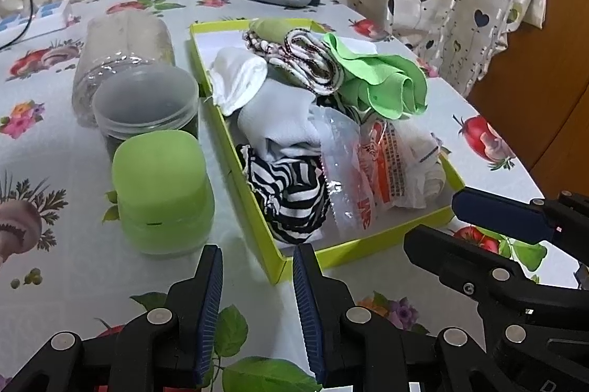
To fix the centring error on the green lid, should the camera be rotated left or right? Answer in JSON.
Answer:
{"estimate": "left"}
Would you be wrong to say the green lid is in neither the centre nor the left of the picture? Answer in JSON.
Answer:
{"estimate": "yes"}
